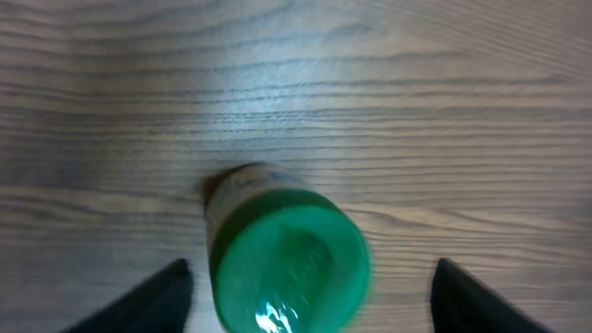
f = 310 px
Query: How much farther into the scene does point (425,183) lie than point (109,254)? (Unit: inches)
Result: Around 2.2 inches
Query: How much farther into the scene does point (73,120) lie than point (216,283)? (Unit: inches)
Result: Around 1.9 inches
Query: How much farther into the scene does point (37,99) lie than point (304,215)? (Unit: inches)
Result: Around 1.5 inches
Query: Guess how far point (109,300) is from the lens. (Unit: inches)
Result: Around 7.1 inches
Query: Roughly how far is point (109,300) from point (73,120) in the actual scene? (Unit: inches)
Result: Around 4.2 inches
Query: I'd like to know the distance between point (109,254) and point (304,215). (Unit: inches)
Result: Around 5.2 inches
